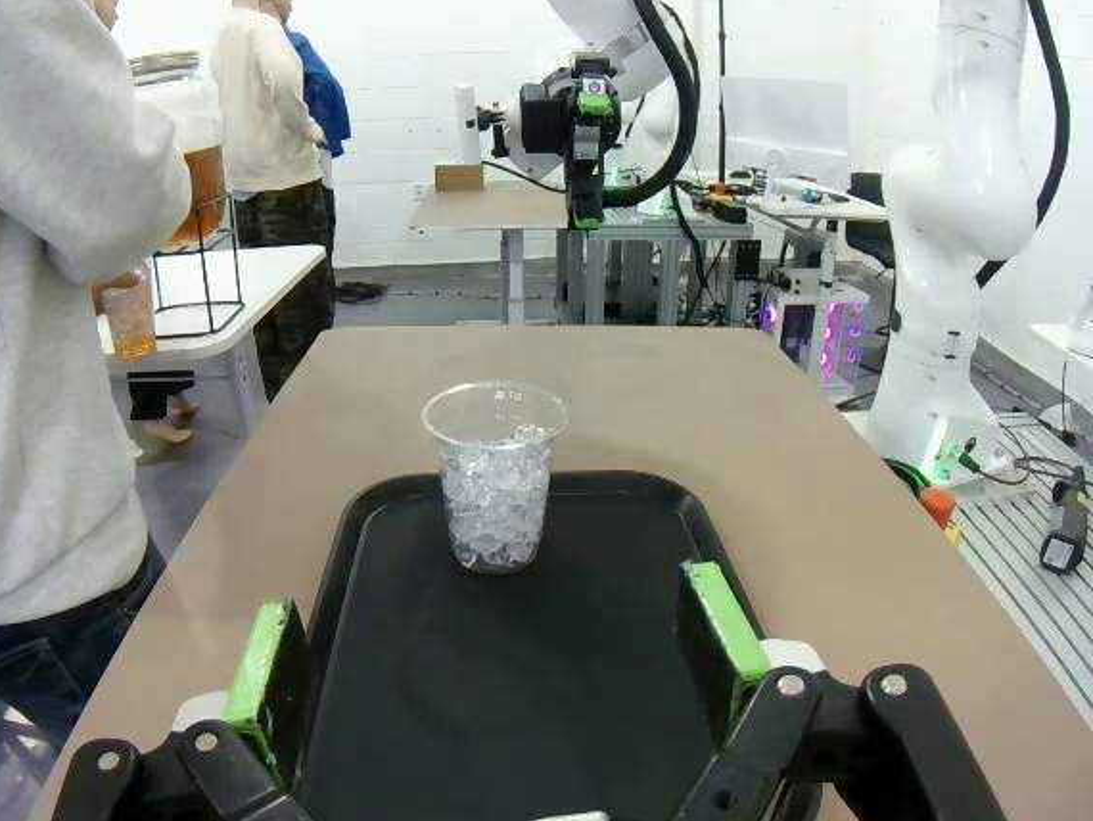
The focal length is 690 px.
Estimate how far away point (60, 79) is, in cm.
31.6
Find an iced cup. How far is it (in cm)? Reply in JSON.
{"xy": [495, 474], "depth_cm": 40.4}
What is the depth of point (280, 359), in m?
2.408
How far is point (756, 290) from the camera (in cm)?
241.4
